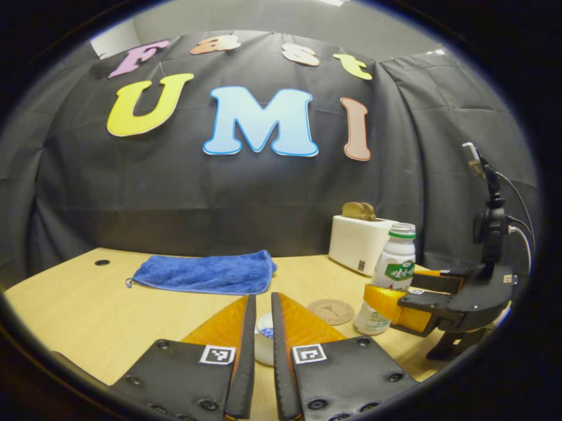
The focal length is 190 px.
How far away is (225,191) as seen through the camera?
590 mm

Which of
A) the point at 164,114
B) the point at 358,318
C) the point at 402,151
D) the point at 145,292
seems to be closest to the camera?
the point at 358,318

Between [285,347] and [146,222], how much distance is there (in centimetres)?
66.8

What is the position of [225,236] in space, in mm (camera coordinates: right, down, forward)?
(-187, 101, 605)

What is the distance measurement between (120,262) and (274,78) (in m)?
1.002

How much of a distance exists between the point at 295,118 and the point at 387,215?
59.8cm

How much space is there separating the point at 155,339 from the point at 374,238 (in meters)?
0.555

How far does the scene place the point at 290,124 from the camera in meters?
0.616

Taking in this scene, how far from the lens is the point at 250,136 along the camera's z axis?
592 mm

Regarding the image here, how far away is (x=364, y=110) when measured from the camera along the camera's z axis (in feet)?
2.235

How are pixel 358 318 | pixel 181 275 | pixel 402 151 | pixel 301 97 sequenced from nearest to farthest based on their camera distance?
pixel 358 318, pixel 181 275, pixel 301 97, pixel 402 151

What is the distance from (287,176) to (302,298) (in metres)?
0.440

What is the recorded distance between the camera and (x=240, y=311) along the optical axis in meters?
0.107

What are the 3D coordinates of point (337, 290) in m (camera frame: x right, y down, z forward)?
(0.146, 0.225, 0.408)

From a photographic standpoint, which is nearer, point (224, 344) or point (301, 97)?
point (224, 344)

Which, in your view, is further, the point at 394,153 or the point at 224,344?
the point at 394,153

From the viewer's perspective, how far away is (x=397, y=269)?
0.201 metres

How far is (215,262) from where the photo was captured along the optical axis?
490 mm

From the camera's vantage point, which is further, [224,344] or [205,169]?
[205,169]

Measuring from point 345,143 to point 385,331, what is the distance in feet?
2.335

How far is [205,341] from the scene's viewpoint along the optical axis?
0.067 metres

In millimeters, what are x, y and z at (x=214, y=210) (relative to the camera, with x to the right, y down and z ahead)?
(-220, 1, 587)

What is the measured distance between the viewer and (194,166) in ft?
1.834
